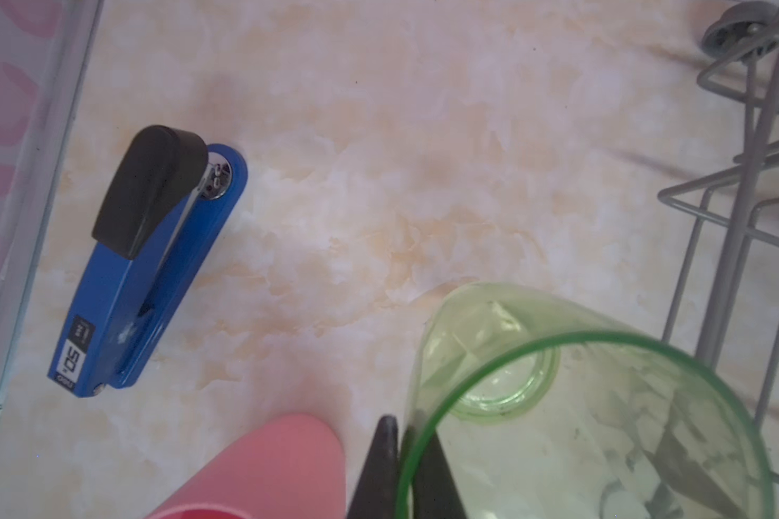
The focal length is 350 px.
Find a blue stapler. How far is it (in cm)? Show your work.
Location: (179, 180)
Endpoints: (65, 387), (201, 140)
Size in pixels = √((201 - 65)² + (387 - 140)²) = 282 px
Actual size ≈ 14.5 cm
Distance = focal length × actual size / size in pixels = 350 × 14.5 / 282 = 18.0 cm
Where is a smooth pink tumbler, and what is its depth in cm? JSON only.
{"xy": [263, 499], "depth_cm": 12.7}
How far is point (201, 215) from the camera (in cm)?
22.1
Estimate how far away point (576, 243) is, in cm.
22.2
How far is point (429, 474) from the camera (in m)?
0.071
